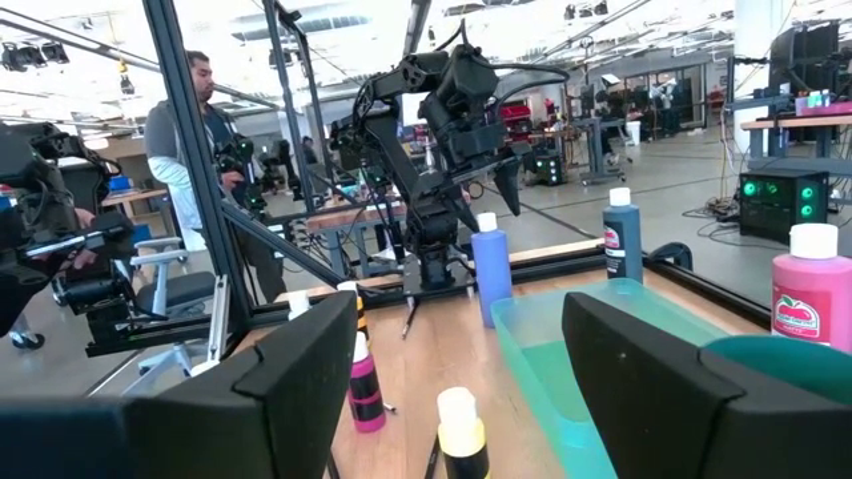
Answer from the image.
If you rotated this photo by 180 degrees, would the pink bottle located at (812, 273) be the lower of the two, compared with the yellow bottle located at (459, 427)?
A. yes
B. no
A.
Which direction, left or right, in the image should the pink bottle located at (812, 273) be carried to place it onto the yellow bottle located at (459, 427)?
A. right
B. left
B.
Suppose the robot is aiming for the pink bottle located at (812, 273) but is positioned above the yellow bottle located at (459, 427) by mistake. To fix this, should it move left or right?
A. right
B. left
A.
